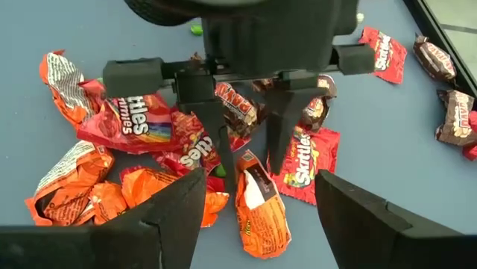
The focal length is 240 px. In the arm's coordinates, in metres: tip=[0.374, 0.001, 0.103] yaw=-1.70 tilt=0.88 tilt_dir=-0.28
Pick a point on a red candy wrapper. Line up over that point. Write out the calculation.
Red candy wrapper: at (308, 166)
Spot straight below the gripper: (234, 215)
Gap right in the image ~ 0.072 m
Gap up in the image ~ 0.050 m
Image right, in the arm's axes = (cos(yaw), sin(yaw)) = (cos(-1.70), sin(-1.70)) = (-0.129, -0.992)
Image up, in the arm's axes = (-sin(yaw), cos(yaw)) = (0.992, -0.129)
Move = gap right * image right + gap up * image up = 0.072 * (-0.129, -0.992) + 0.050 * (0.992, -0.129) = (0.040, -0.078) m
Target = tip + move = (0.374, 0.001) + (0.040, -0.078) = (0.414, -0.077) m
Length of the move = sqrt(0.040**2 + (-0.078)**2) = 0.088 m
Already lined up (within 0.02 m)? 0.088 >= 0.02, so no
